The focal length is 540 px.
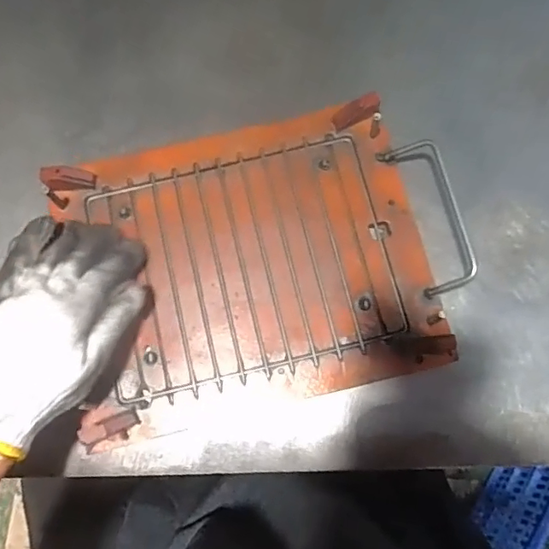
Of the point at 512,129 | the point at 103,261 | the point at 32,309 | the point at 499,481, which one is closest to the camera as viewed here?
the point at 32,309

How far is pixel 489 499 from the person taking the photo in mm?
995

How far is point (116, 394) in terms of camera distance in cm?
44.0

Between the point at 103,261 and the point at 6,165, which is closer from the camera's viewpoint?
the point at 103,261

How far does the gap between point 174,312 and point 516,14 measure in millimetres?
442

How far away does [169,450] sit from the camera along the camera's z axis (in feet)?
1.446

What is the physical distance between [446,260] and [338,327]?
11.3cm

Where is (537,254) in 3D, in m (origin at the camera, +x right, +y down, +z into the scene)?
(0.228, -0.017, 0.463)

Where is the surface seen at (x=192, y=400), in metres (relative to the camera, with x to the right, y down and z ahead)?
(-0.066, 0.102, 0.439)

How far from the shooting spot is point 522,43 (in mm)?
523

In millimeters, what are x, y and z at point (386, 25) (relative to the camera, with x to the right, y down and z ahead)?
(111, -248, 538)

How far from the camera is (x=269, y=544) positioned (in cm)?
40.4

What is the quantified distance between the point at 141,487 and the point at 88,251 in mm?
317

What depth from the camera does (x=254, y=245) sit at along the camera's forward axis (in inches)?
18.36

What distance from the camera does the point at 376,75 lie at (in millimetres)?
517

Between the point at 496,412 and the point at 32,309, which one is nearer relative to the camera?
the point at 32,309

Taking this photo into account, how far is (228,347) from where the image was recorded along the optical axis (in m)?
0.447

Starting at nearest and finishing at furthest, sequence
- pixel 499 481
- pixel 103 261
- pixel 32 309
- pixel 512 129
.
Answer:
1. pixel 32 309
2. pixel 103 261
3. pixel 512 129
4. pixel 499 481

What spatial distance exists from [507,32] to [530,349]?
31.2 cm

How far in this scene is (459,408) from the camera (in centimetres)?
43.7

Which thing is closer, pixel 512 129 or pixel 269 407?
pixel 269 407

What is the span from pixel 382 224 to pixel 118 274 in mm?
224

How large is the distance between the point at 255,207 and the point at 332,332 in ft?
0.418
